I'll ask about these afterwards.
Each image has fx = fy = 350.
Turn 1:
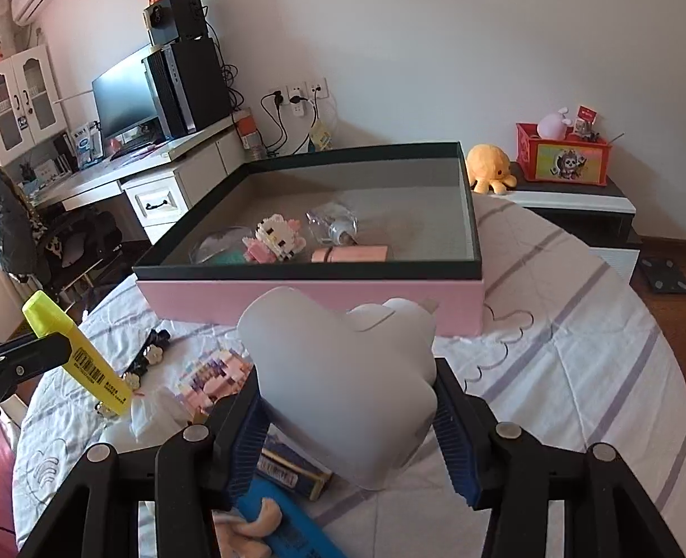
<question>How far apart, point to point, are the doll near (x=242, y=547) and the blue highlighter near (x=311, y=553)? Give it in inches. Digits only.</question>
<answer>1.3</answer>
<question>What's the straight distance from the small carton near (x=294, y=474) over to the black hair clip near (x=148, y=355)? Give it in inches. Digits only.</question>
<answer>6.6</answer>
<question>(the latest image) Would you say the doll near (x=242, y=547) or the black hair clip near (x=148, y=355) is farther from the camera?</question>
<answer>black hair clip</answer>
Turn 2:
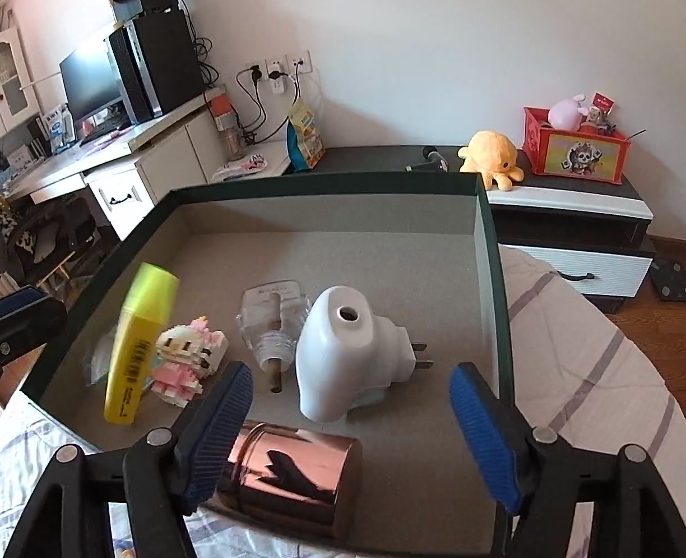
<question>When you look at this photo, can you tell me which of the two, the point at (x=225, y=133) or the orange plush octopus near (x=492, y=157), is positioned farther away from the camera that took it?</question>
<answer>point at (x=225, y=133)</answer>
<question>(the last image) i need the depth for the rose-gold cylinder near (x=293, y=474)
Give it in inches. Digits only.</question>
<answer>4.4</answer>
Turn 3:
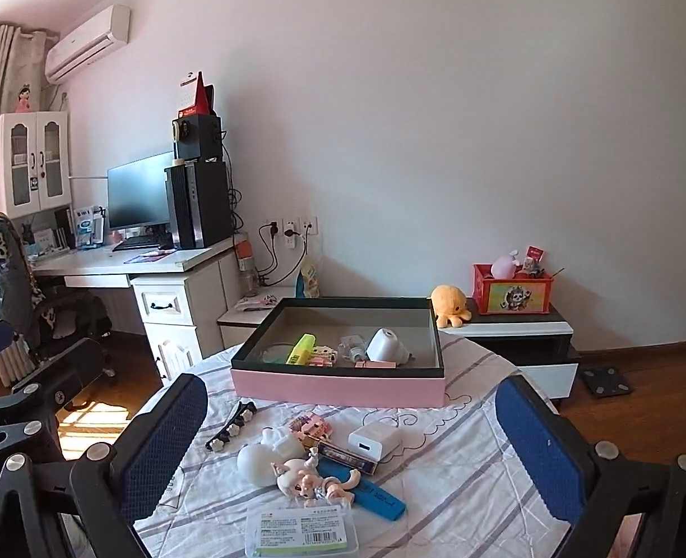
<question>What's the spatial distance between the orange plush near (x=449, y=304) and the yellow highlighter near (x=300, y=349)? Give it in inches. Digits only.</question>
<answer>36.7</answer>
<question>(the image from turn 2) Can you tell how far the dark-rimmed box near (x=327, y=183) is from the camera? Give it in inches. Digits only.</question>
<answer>10.3</answer>
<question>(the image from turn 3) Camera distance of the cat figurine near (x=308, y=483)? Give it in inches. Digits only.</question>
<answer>10.7</answer>
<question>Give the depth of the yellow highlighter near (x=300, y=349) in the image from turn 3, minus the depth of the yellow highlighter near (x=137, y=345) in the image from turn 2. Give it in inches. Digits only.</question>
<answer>12.8</answer>
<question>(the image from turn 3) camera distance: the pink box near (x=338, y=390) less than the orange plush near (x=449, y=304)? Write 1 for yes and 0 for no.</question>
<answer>1</answer>
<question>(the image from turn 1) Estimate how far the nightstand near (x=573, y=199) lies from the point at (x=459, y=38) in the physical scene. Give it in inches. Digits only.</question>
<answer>27.2</answer>
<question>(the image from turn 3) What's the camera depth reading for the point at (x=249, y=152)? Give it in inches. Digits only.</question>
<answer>61.4</answer>
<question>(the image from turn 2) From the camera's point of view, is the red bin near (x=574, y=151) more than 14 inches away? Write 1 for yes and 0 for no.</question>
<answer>1</answer>
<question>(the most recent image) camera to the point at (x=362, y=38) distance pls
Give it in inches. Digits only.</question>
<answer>51.9</answer>
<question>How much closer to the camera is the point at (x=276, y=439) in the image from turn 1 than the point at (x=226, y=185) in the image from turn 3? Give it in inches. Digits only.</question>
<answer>54.3</answer>
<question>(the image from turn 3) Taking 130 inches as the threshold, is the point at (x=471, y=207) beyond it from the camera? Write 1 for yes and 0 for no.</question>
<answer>0</answer>
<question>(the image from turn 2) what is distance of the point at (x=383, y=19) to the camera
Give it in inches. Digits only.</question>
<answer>34.4</answer>
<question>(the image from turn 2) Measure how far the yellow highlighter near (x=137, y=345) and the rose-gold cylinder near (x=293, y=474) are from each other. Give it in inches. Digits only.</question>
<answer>4.7</answer>
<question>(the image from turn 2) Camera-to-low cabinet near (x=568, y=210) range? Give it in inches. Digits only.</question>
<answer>30.9</answer>
